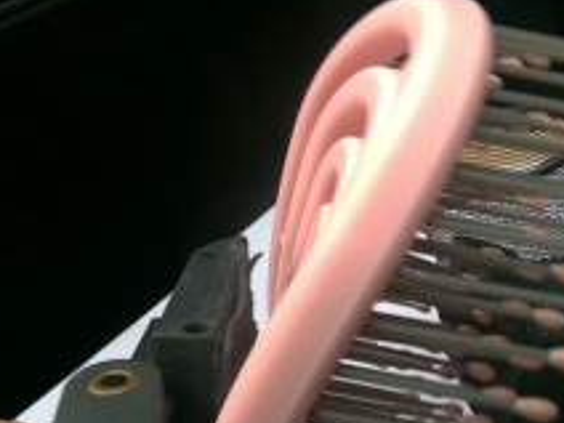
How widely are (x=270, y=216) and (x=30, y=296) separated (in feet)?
2.262

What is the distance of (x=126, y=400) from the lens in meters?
0.066

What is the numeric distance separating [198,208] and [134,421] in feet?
4.133

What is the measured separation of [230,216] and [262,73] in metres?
0.351

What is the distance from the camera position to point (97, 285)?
3.867 feet

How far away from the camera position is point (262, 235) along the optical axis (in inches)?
22.68

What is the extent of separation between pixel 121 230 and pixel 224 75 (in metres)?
0.423

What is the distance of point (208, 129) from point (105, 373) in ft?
4.183

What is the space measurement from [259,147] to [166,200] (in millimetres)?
270

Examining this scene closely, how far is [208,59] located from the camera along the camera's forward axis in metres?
1.313

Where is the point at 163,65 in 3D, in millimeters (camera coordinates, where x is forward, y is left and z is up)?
(1252, 249, 308)

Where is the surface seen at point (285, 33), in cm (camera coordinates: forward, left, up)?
(143.3, -1.1, 43.2)

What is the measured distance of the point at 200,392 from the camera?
7.5 centimetres

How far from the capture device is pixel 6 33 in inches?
41.51

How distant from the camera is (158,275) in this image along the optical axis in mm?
1260

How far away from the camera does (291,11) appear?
143.6 centimetres

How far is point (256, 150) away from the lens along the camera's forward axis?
1.396 m

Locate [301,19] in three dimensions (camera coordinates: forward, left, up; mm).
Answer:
(1454, -51, 471)
